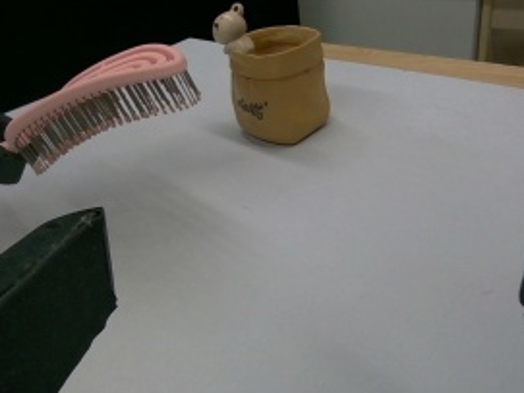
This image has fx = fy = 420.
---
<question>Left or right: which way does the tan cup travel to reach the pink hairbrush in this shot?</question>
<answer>Left.</answer>
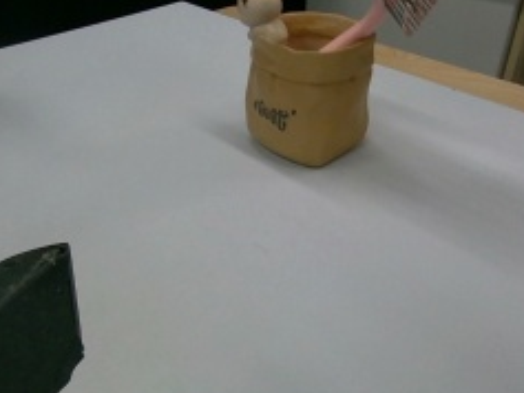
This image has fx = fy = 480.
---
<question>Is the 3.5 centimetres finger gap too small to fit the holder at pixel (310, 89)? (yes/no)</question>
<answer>Yes.</answer>
